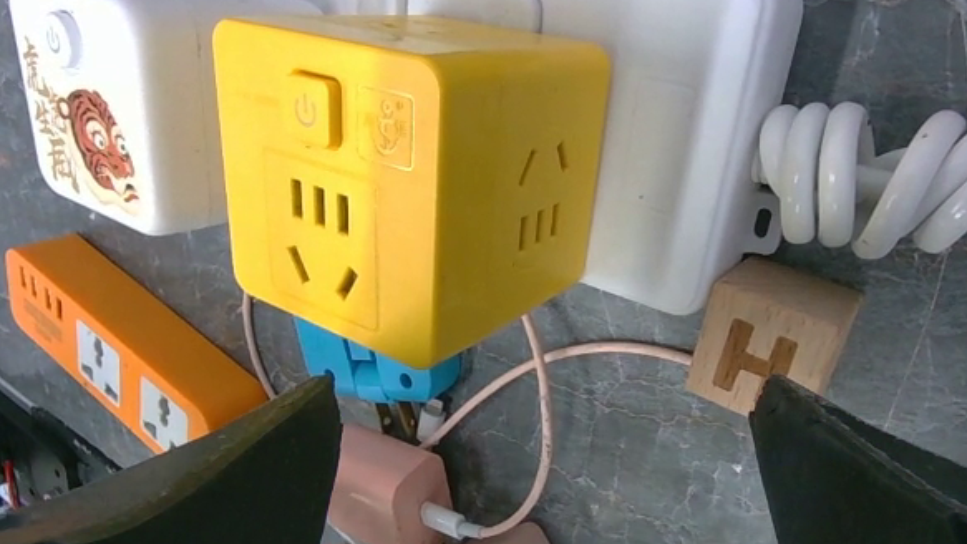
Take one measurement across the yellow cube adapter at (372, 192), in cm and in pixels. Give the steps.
Physical size ≈ 8.0 cm
Edges: (228, 192), (594, 192)
Size in the image = 594 - 228 = 366 px
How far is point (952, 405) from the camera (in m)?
0.174
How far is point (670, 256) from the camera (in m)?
0.168
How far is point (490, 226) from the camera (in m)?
0.137
